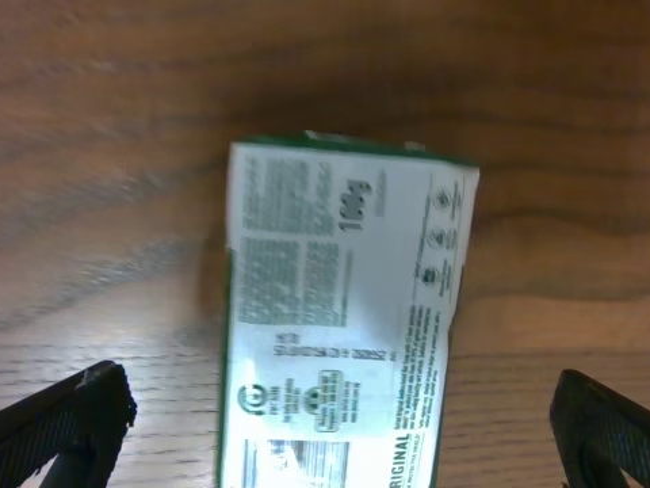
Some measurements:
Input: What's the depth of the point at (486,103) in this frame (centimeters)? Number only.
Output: 12.1
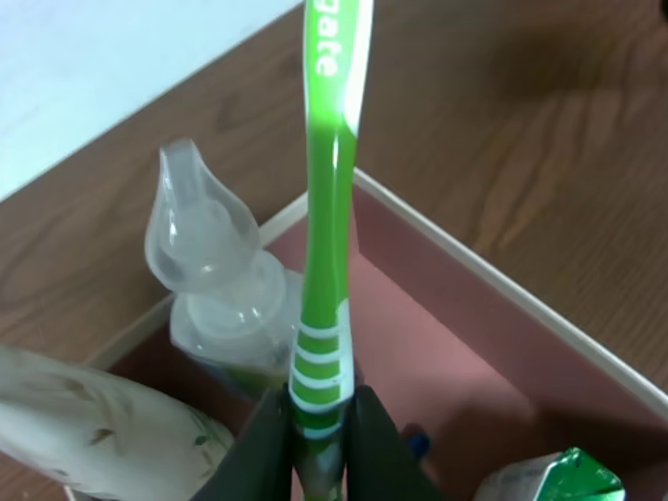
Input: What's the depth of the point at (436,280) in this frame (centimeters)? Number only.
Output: 24.3
